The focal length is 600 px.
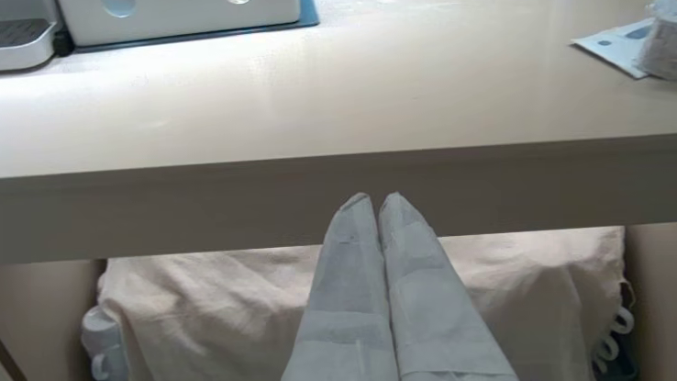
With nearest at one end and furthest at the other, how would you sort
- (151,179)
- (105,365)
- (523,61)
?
(151,179)
(523,61)
(105,365)

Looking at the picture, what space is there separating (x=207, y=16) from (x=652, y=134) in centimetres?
50.3

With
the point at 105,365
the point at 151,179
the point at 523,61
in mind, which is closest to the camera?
the point at 151,179

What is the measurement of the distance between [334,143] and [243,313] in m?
0.38

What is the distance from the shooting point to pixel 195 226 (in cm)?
55.0

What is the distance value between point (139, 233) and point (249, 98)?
0.558 ft

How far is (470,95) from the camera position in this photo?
58.4 cm

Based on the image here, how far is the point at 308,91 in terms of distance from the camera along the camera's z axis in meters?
0.61

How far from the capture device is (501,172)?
525 mm

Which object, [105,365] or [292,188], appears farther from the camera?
[105,365]

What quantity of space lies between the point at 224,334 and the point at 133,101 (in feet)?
1.17

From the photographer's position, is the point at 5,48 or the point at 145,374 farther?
the point at 145,374

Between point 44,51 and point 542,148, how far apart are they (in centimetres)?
56.2

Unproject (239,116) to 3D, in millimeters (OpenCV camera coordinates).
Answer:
(-94, -69, 576)

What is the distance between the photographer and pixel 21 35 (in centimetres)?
71.9

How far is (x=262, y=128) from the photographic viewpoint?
557 millimetres

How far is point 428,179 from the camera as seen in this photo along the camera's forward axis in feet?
1.73

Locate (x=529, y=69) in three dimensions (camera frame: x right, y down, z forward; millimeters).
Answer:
(193, -121, 625)

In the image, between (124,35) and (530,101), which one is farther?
(124,35)

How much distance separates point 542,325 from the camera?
786mm

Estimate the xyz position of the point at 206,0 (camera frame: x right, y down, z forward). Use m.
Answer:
(-0.156, -0.222, 0.727)

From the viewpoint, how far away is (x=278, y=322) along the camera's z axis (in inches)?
31.88

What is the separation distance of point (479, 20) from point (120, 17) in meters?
0.42
